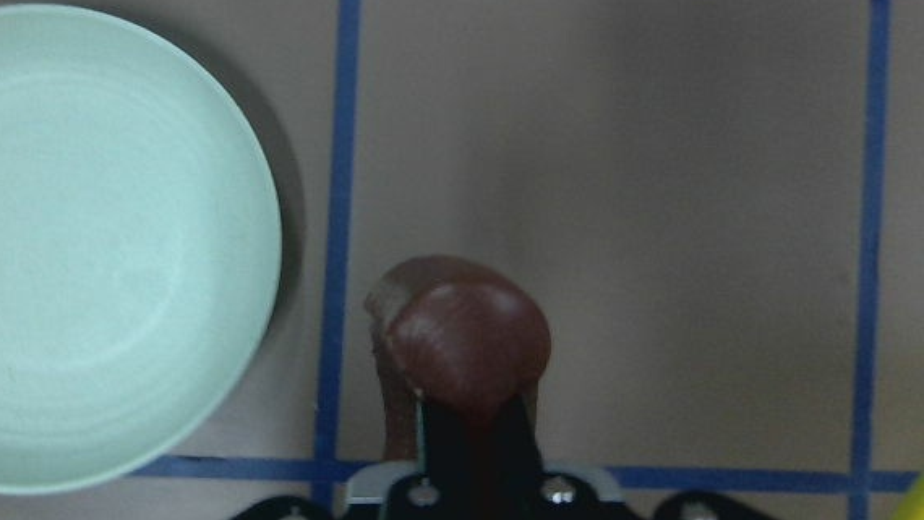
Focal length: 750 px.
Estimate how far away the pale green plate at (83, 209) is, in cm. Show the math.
True size ~ 19.3 cm
Opposite edges: (83, 10), (83, 485)
Size in pixels = 485 - 10 = 475 px
Depth = focal length * true size / size in pixels = 750 * 19.3 / 475 = 30.5 cm
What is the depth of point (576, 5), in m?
0.342
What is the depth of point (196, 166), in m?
0.327
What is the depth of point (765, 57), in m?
0.344
